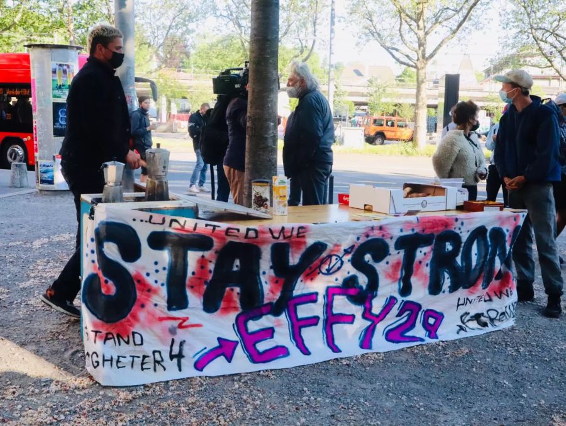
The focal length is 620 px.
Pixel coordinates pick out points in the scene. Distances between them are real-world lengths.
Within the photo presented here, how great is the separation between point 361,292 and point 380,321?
0.87ft

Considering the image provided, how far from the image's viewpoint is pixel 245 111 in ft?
21.2

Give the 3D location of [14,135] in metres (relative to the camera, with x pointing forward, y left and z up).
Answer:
(17.42, 7.60, 2.19)

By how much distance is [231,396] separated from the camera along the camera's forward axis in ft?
11.2

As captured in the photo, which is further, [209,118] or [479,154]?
[209,118]

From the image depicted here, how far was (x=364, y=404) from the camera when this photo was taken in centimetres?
340

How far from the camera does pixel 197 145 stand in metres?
12.2

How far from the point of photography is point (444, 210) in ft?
15.4

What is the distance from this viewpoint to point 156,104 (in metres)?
60.0

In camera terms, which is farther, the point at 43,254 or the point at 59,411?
the point at 43,254

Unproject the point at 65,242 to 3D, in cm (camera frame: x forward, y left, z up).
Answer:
(724, 256, -35)

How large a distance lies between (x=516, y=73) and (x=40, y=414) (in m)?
4.24

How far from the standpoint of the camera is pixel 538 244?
506cm

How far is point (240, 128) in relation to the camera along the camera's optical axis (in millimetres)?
6594

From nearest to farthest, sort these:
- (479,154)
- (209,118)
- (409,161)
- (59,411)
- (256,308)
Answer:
(59,411) → (256,308) → (479,154) → (209,118) → (409,161)

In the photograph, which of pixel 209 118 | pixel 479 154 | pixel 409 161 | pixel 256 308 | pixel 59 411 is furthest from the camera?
pixel 409 161

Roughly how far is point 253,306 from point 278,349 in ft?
1.07

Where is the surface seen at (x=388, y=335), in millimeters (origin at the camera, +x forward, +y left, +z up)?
(4199, -723, -837)

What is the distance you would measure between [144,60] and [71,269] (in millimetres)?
56001

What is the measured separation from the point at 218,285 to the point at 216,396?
25.3 inches

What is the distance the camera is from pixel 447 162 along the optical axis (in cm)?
584

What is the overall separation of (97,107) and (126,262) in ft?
4.10
